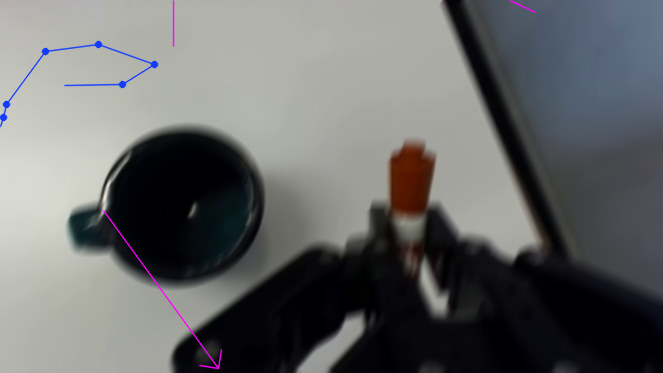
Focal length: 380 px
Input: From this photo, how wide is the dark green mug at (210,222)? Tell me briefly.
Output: Width-wise, the dark green mug at (210,222) comes in at 10.2cm.
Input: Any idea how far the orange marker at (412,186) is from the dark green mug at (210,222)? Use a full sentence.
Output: The distance separating the orange marker at (412,186) and the dark green mug at (210,222) is roughly 23.4cm.
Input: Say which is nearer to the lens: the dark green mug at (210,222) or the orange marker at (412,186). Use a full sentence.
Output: Of the dark green mug at (210,222) and the orange marker at (412,186), the one in front from the camera's view is the orange marker.
